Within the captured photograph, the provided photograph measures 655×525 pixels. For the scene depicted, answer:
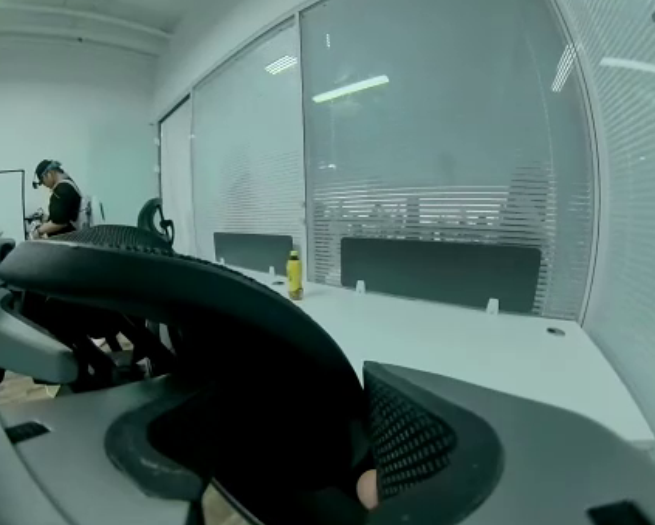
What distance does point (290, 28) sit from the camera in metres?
1.024

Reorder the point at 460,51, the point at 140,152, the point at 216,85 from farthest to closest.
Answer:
the point at 140,152
the point at 216,85
the point at 460,51

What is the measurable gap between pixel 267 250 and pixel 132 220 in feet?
6.755

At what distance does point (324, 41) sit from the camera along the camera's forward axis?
0.952 meters

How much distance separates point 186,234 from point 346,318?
1915 mm

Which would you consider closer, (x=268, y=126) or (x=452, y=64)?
(x=452, y=64)

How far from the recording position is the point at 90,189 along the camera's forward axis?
5.667 ft

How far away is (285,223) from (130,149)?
7.979ft

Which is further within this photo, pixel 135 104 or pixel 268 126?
pixel 135 104

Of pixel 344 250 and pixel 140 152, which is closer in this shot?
pixel 344 250

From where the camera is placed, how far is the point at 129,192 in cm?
206.8

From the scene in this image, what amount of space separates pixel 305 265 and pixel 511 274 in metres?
0.948

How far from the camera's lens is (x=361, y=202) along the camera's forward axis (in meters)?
1.048

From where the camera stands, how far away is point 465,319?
79.0 cm

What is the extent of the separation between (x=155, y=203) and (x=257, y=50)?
1306 millimetres

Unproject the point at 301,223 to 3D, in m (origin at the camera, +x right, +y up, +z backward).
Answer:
(-0.140, 0.209, -1.245)

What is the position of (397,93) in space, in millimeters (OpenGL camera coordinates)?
(318, 716, -859)

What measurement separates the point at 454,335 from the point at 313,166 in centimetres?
96.9

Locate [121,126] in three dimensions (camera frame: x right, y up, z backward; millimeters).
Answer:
(-2381, 1594, -1856)

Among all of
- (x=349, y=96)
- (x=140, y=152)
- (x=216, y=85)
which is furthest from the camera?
(x=140, y=152)

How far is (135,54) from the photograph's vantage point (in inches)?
68.08

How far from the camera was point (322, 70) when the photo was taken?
3.271 feet

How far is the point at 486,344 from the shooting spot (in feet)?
2.048
